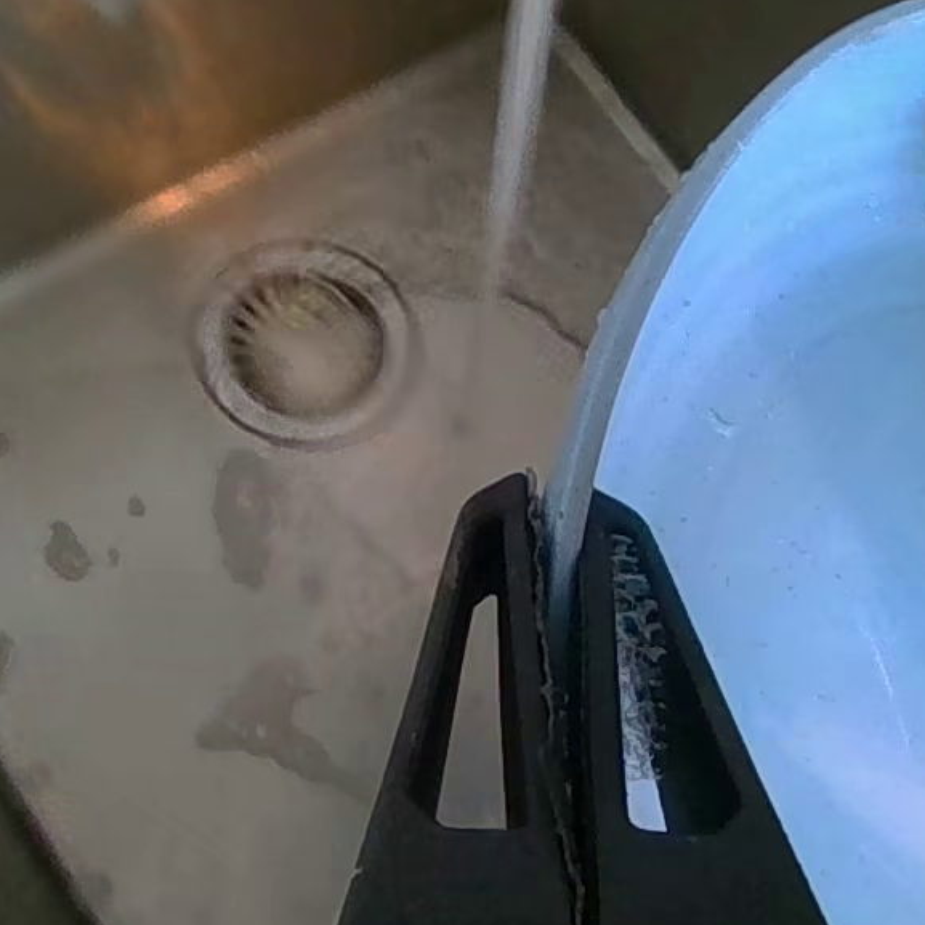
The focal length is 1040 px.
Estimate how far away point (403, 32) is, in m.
0.564
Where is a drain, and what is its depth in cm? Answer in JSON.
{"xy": [302, 318], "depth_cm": 55.4}
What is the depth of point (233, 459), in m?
0.531
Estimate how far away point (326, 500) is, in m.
0.531
